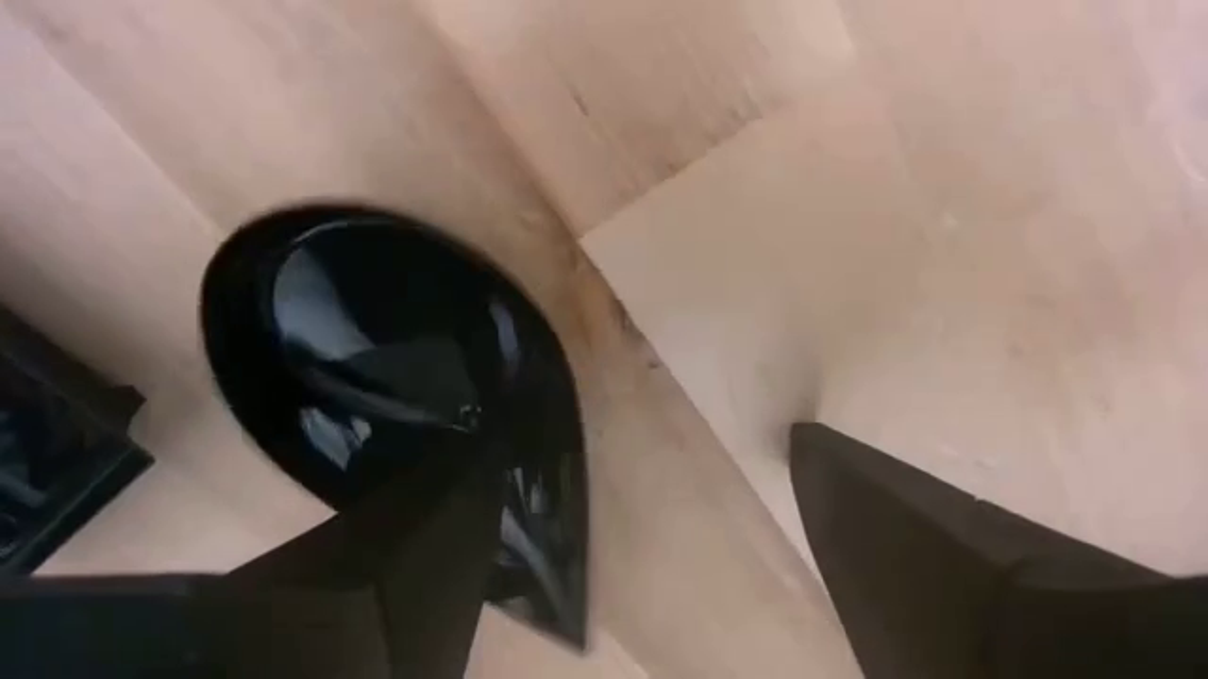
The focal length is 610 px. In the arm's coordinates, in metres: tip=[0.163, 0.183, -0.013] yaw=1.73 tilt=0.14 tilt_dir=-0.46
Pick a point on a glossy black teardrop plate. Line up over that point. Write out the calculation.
Glossy black teardrop plate: pixel (384, 349)
Where the gripper would land: (658, 447)
Gap right in the picture: about -0.039 m
Gap up in the picture: about 0.027 m
Picture right, in the arm's axes = (cos(yaw), sin(yaw)) = (cos(1.73), sin(1.73)) = (-0.159, 0.987)
Picture up, in the arm's axes = (-sin(yaw), cos(yaw)) = (-0.987, -0.159)
Move = gap right * picture right + gap up * picture up = -0.039 * (-0.159, 0.987) + 0.027 * (-0.987, -0.159) = (-0.020, -0.043) m
New position = tip + move = (0.163, 0.183) + (-0.020, -0.043) = (0.143, 0.140) m
Distance to move = sqrt((-0.020)^2 + (-0.043)^2) = 0.047 m
Lined up to begin with (within 0.02 m)? 0.047 >= 0.02, so no
